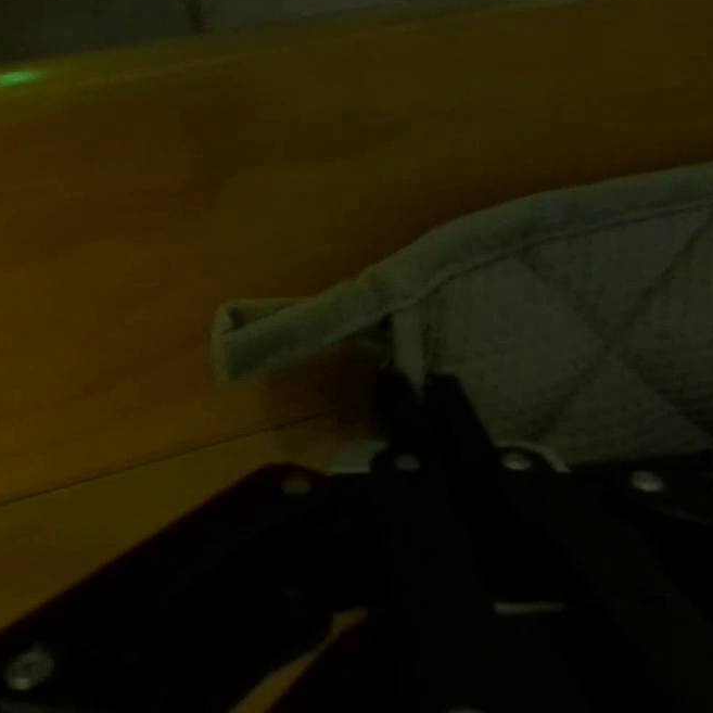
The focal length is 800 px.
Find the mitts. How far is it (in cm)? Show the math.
Position in the image: (663, 312)
Opposite edges: (584, 186), (611, 458)
Size in the image = √((611 - 584)² + (458 - 186)²) = 273 px
True size ≈ 6.6 cm
Depth = focal length · true size / size in the image = 800 · 6.6 / 273 = 19.3 cm
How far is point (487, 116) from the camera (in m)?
0.181
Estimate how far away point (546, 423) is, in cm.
18.5
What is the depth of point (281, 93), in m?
0.167
